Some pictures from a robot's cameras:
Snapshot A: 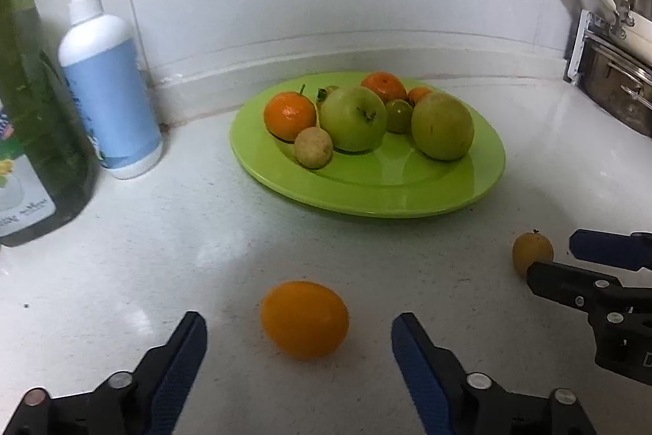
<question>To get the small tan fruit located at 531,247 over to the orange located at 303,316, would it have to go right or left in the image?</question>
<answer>Left</answer>
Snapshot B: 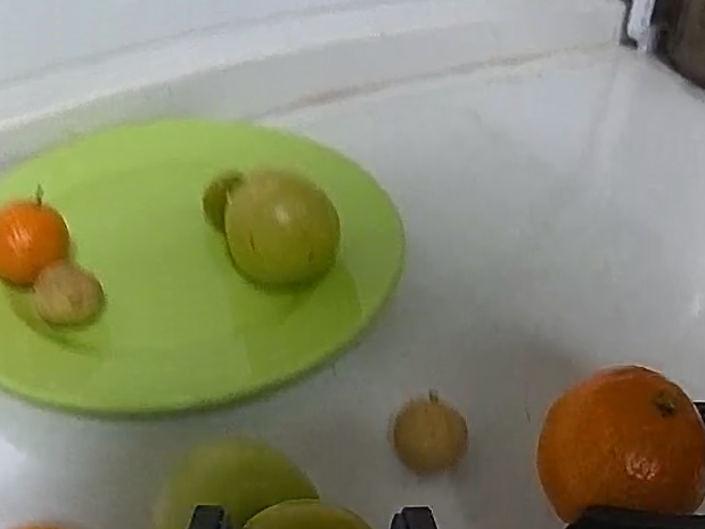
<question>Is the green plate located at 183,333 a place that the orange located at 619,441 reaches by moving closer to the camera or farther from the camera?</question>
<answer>Farther</answer>
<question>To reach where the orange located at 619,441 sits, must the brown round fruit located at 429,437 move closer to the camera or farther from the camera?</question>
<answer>Closer</answer>
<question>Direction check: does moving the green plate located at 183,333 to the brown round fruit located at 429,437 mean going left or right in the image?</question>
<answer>Right</answer>
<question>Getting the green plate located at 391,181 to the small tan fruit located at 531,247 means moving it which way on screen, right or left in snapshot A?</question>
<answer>Right</answer>
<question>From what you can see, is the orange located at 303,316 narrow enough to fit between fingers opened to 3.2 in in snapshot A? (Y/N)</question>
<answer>Y</answer>
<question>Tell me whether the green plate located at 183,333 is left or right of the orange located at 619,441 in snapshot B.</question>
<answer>Left</answer>
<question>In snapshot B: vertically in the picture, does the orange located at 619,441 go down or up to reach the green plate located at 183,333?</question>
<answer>Up</answer>
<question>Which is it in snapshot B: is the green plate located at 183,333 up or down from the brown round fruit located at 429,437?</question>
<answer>Up</answer>
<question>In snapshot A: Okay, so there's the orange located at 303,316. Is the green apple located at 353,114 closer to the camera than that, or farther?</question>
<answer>Farther</answer>
